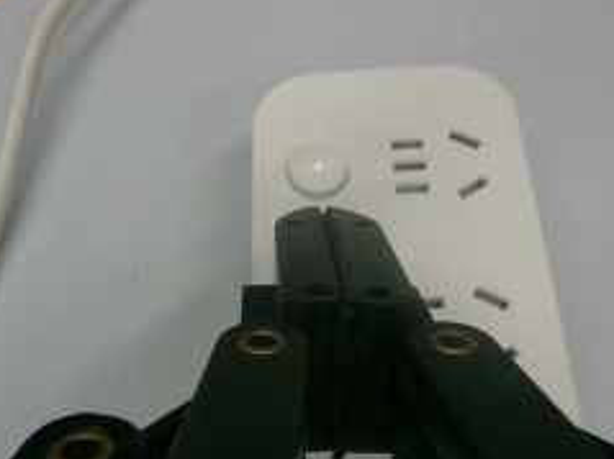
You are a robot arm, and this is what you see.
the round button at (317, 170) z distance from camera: 140 mm
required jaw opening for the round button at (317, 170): 15 mm
